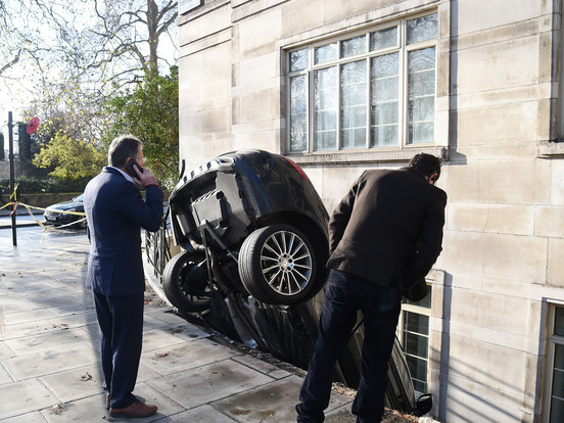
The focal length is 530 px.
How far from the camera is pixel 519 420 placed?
20.5ft

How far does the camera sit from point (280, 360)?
18.5 ft

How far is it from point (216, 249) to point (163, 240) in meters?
2.10

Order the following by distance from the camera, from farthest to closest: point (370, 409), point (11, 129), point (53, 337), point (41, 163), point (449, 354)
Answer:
point (41, 163) → point (11, 129) → point (449, 354) → point (53, 337) → point (370, 409)

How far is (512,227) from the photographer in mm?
6325

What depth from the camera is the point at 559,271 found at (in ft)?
19.5

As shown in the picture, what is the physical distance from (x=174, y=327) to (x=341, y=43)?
4.97m

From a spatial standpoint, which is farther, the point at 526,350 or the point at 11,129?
the point at 11,129

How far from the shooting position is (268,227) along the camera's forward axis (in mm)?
4920

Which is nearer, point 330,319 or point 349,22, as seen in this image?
point 330,319

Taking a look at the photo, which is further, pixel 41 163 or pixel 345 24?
pixel 41 163

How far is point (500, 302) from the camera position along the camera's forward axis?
21.2 ft

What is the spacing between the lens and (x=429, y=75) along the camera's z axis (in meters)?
7.25

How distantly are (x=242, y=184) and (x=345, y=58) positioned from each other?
3961 millimetres

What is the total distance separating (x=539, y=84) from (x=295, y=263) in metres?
3.42

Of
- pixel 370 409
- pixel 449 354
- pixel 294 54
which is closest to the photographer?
pixel 370 409

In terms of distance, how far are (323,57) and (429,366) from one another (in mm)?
4875

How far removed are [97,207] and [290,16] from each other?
6335mm

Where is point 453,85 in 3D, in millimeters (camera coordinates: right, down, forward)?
(2132, -1578, 6833)

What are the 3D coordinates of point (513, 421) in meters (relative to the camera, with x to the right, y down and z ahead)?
(2.64, 2.41, 6.31)

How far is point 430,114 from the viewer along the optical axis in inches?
286

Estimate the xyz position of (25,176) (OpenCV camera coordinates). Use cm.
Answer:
(-1852, -254, 3746)

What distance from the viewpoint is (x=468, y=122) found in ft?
22.0
